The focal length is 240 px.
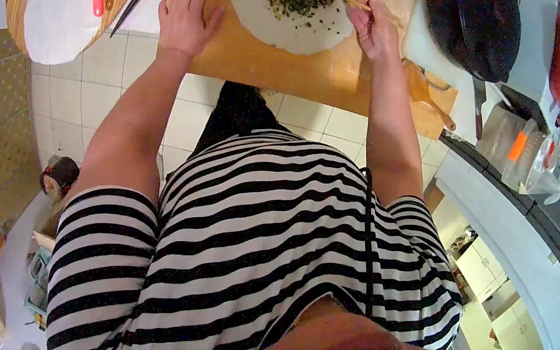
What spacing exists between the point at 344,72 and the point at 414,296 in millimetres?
422

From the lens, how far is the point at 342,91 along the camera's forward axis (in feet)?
1.555

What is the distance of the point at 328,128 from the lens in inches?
55.60

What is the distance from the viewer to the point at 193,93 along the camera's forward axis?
1.070 m

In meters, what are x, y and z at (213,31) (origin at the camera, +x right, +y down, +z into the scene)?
(-0.115, -0.249, 0.355)

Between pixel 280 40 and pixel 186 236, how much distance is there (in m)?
0.382

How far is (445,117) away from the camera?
551mm

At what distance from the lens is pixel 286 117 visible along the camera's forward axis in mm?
1278

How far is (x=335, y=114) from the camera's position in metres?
1.362

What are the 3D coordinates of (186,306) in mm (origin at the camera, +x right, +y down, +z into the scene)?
(-57, 86, 128)

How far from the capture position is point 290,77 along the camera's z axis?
44.3cm

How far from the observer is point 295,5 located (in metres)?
0.351

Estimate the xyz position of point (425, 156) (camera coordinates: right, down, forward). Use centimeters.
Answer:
(112.6, -11.8, 161.1)

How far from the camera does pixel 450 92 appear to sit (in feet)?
1.630

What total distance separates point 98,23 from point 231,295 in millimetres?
516
